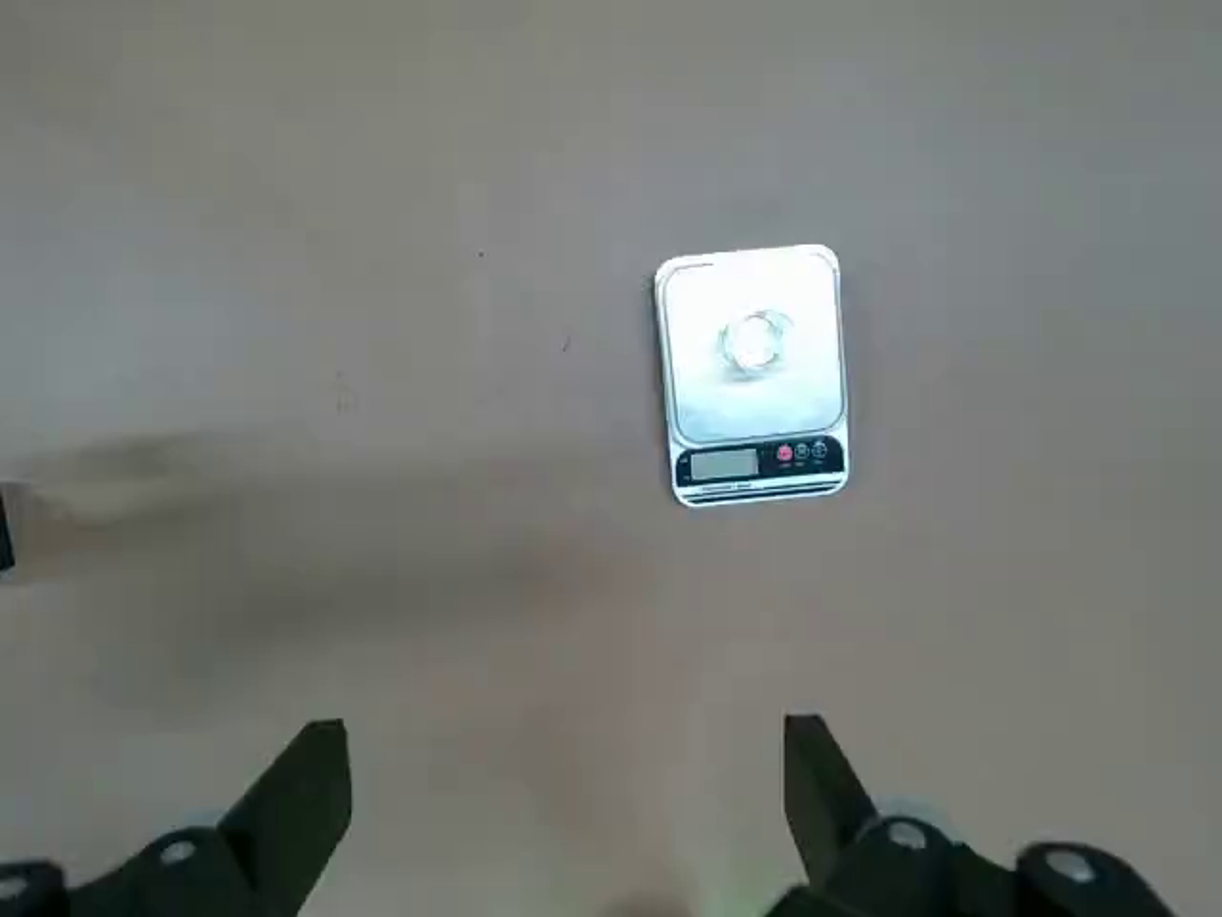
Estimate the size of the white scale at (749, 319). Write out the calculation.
Real span ≈ 20.3 cm
Edge pixels: (744, 250), (765, 499)
Apparent span = √((765 − 744)² + (499 − 250)²) = 250 px
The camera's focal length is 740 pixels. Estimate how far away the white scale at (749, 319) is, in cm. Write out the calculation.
Depth = focal length × real span ÷ apparent span = 740 × 20.3 ÷ 250 = 60.1 cm
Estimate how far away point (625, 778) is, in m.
0.676
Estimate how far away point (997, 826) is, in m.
0.682
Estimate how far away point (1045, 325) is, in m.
0.610
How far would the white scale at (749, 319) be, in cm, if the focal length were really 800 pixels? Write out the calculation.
Depth = focal length × real span ÷ apparent span = 800 × 20.3 ÷ 250 = 65.0 cm
